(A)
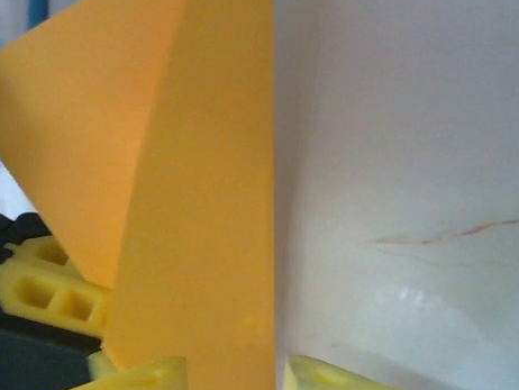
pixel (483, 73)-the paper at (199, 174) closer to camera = Pixel (483, 73).
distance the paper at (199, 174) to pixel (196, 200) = 0.007 m.
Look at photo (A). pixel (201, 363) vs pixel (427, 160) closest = Pixel (427, 160).
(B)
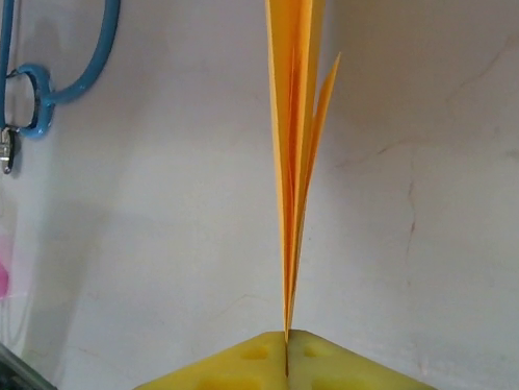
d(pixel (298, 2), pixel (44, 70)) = 0.362 m.
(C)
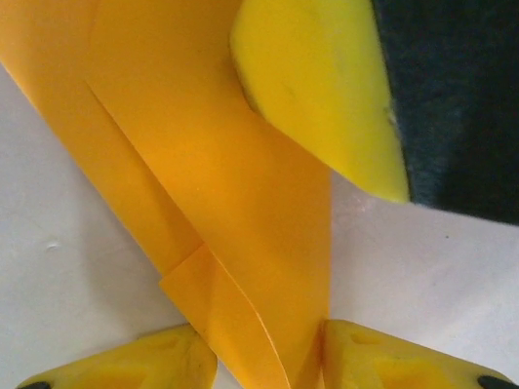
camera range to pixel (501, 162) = 0.038 m.
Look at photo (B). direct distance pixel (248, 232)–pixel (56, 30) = 0.276 m.
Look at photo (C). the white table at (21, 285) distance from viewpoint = 0.075 m.
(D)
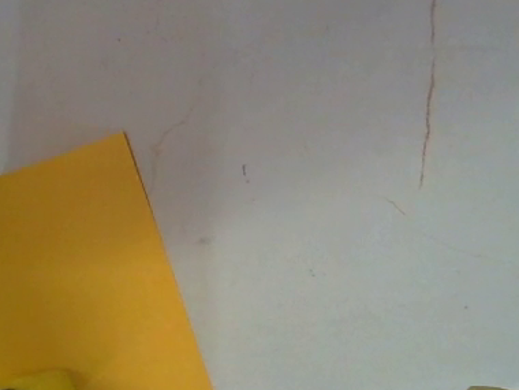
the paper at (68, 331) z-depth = 0.218 m.
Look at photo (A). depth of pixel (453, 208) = 0.095 m.
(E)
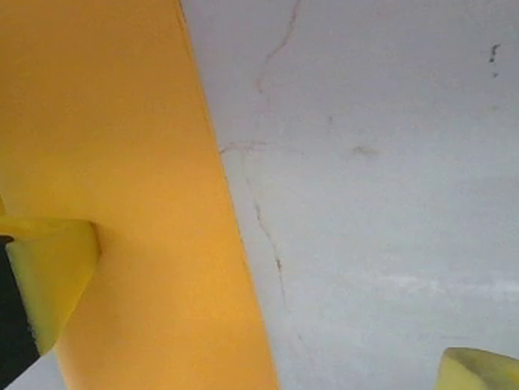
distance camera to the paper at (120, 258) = 0.197 m.
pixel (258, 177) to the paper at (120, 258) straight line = 0.063 m.
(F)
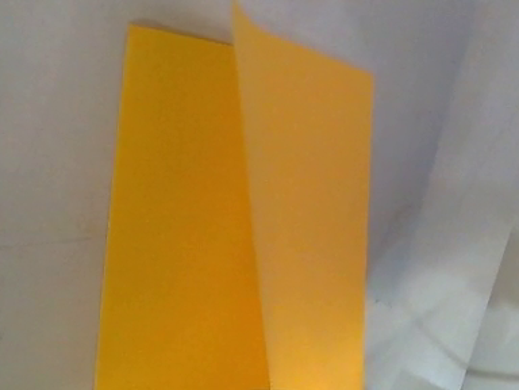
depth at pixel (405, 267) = 0.256 m.
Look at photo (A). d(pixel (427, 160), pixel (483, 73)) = 0.020 m.
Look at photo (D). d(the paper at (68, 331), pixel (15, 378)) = 0.028 m.
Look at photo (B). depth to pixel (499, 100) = 0.142 m.
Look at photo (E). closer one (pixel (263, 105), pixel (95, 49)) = Pixel (263, 105).
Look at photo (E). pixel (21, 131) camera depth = 0.198 m.
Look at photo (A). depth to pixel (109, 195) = 0.127 m.
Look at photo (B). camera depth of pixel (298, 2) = 0.085 m.
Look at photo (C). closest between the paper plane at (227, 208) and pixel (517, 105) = Pixel (517, 105).
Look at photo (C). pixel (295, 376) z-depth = 0.091 m.
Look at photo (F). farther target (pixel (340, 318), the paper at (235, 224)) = Pixel (340, 318).
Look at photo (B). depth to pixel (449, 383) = 0.155 m.
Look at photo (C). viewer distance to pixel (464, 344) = 0.120 m.
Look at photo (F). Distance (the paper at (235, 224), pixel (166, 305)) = 0.025 m.
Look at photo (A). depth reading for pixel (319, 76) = 0.114 m.
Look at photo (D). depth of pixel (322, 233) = 0.171 m.
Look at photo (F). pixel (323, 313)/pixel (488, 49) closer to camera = Pixel (323, 313).
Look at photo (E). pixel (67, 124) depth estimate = 0.189 m.
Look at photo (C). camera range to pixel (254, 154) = 0.079 m.
